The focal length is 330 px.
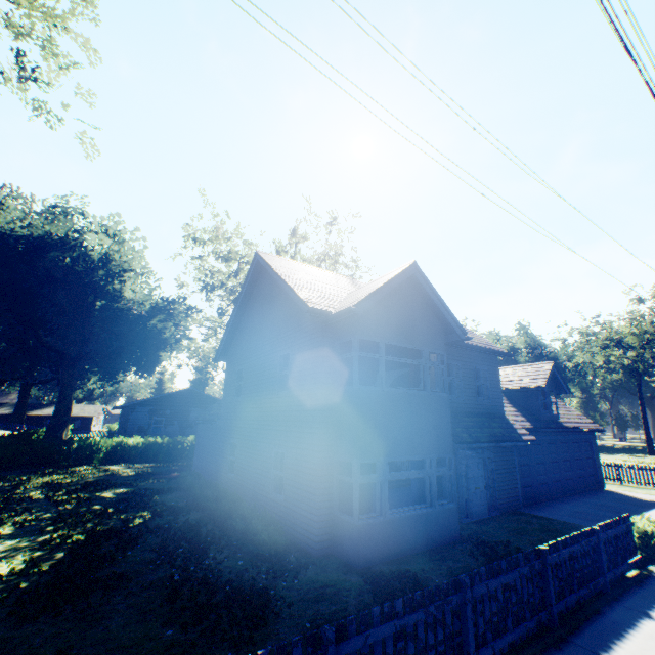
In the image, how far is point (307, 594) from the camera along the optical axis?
22.9 ft

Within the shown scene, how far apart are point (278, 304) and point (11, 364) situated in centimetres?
4410

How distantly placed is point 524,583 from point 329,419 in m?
5.71

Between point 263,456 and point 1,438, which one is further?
point 1,438

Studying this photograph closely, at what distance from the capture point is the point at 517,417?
53.8 ft

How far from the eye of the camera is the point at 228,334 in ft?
58.3

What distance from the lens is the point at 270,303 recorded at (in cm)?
1464

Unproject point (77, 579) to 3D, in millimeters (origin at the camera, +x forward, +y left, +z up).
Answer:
(7402, 5656, -5702)

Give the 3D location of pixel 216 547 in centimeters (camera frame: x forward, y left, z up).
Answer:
(936, 317, -627)

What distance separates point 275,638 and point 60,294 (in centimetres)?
3535

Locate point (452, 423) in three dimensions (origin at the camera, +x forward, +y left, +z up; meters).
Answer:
(12.34, -4.72, -3.60)

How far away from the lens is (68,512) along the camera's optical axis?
41.1 ft

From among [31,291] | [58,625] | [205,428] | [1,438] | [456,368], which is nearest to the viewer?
[58,625]

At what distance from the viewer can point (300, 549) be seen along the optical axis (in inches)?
362

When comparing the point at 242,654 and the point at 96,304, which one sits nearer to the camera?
the point at 242,654

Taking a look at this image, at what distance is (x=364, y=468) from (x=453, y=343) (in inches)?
236

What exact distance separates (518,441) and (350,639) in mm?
12127

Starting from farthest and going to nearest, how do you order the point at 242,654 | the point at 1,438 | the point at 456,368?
1. the point at 1,438
2. the point at 456,368
3. the point at 242,654

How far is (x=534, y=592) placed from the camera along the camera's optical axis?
19.6ft

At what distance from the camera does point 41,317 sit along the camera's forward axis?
3086 centimetres

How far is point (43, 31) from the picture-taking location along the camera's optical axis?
24.9ft

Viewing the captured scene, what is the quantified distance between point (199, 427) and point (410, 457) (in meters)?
16.2
